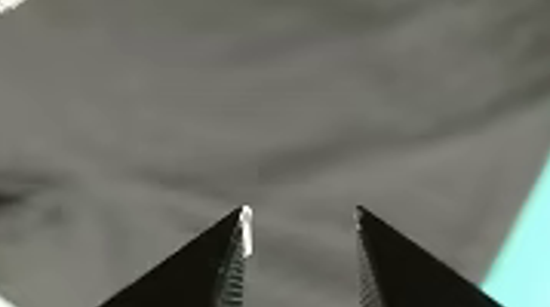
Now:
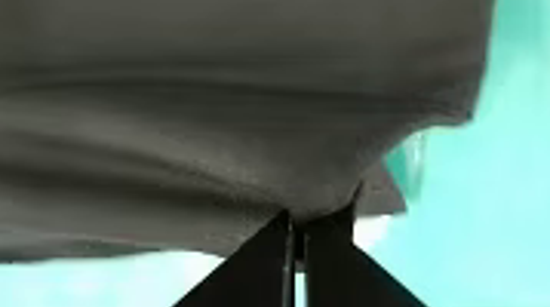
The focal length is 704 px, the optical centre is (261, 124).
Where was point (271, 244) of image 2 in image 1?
on the gripper
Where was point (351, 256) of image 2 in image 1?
on the gripper
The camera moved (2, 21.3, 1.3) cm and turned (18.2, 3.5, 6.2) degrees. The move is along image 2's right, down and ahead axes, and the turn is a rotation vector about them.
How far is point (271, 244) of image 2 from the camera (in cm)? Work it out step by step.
In image 1: it moves with the camera, so can't triangulate
Estimated depth: about 14.3 cm
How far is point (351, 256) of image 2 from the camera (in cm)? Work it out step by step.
In image 1: it moves with the camera, so can't triangulate
Estimated depth: about 13.5 cm
